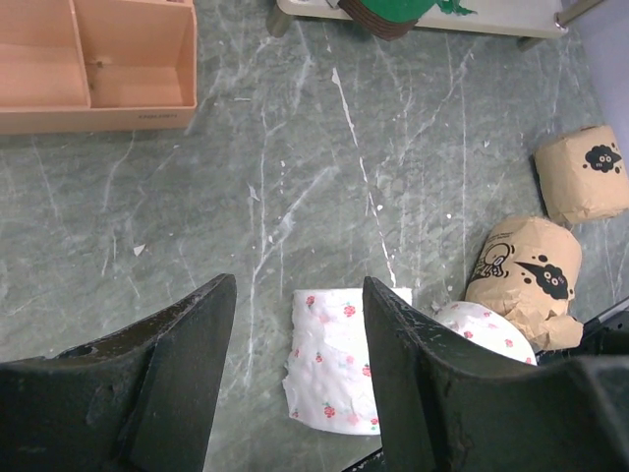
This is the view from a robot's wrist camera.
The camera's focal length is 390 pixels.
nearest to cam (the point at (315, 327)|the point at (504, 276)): point at (315, 327)
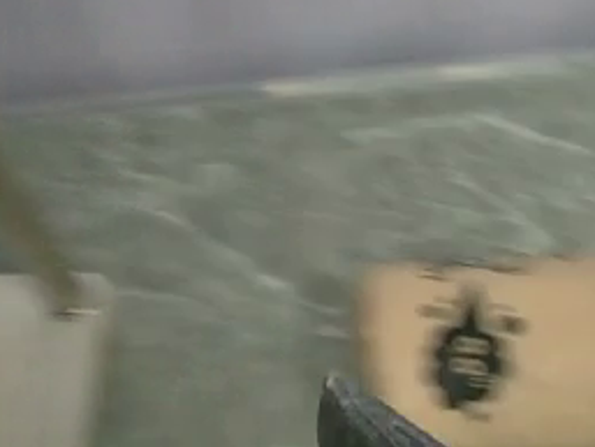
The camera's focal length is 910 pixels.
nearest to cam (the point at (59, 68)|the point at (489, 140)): point at (489, 140)
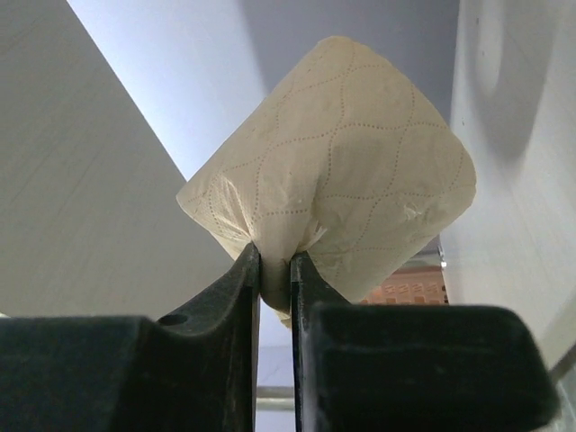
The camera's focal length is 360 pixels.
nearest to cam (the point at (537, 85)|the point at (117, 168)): point at (537, 85)
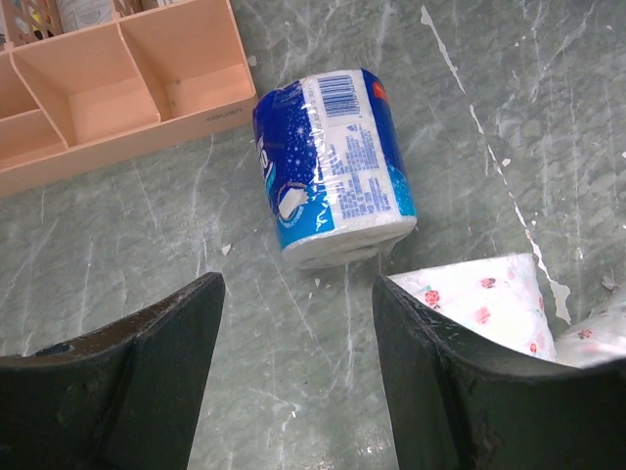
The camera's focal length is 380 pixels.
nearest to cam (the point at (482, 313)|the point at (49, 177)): point at (482, 313)
